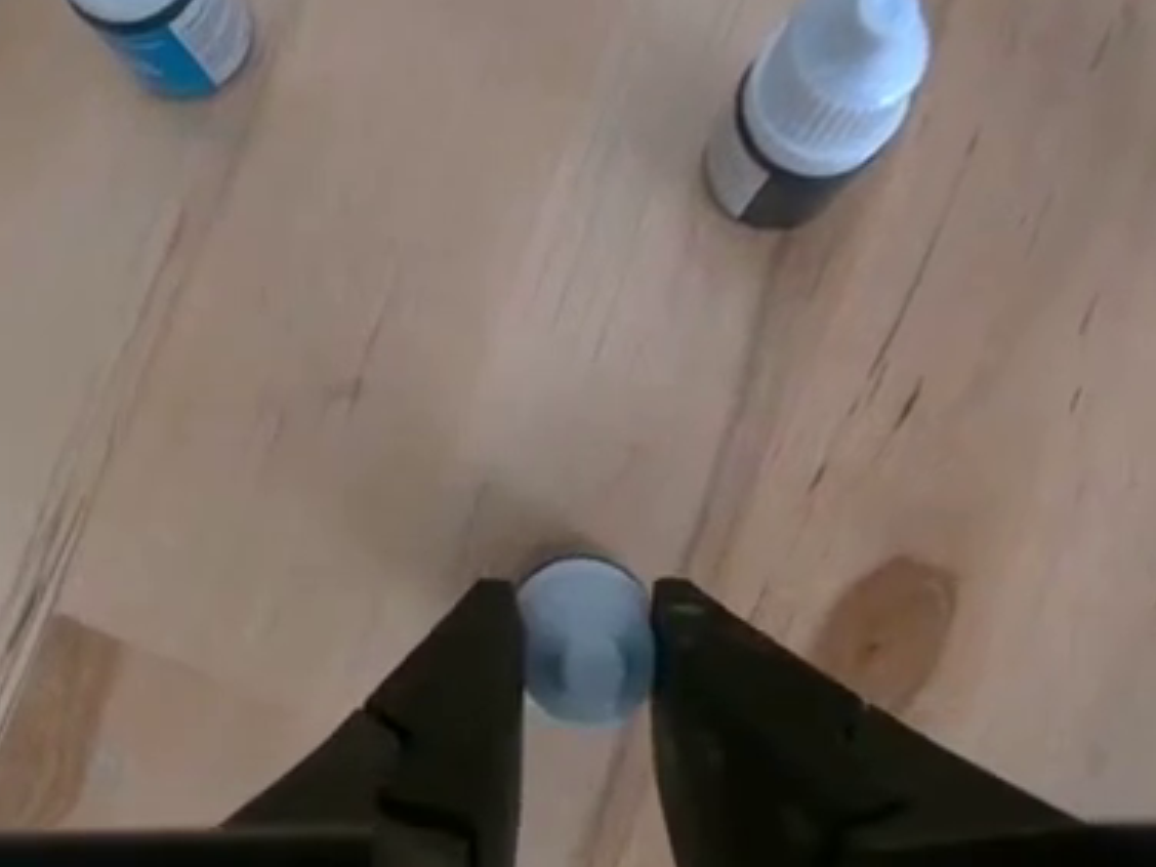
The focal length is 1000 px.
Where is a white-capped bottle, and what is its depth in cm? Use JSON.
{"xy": [831, 78], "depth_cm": 10.0}
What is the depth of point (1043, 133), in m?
0.14
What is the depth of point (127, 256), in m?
0.14
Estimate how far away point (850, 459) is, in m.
0.14
